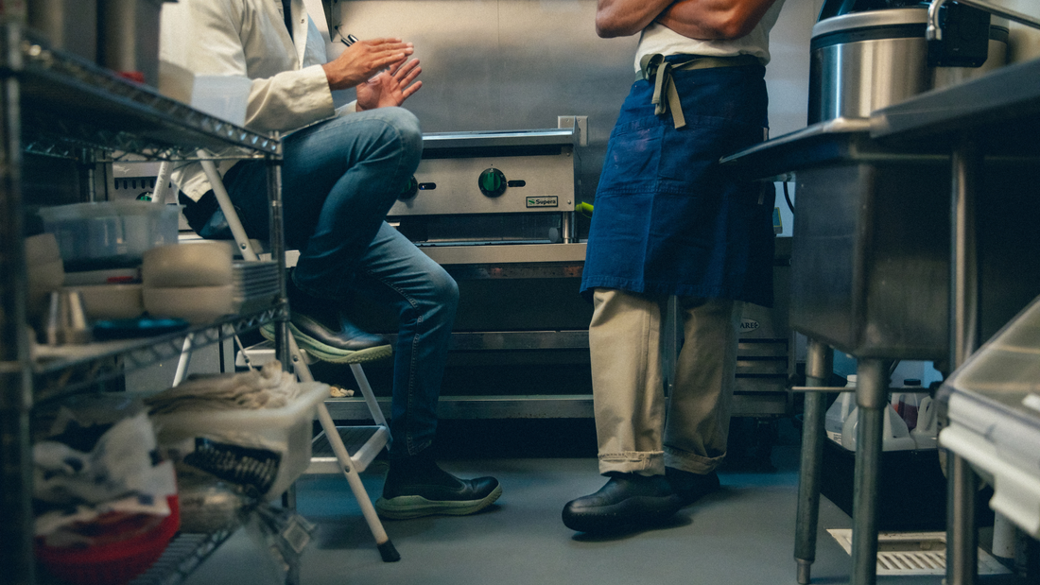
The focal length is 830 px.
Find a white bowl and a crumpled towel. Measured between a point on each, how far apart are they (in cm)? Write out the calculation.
White bowl: pixel (189, 302), depth ~ 140.5 cm
Crumpled towel: pixel (229, 392), depth ~ 151.6 cm
Offset across the image ~ 16.6 cm
Depth offset = 151.6 - 140.5 = 11.1 cm
Straight-line distance = sqrt(offset across the image**2 + depth offset**2) = sqrt(16.6**2 + 11.1**2) = 20.0 cm
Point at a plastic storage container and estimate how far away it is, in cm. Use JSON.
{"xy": [110, 232], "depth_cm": 153.9}
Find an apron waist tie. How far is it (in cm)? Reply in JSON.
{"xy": [667, 83], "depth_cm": 213.3}
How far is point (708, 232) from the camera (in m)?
2.171
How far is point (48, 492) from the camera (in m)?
1.171
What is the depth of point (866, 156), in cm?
147.8
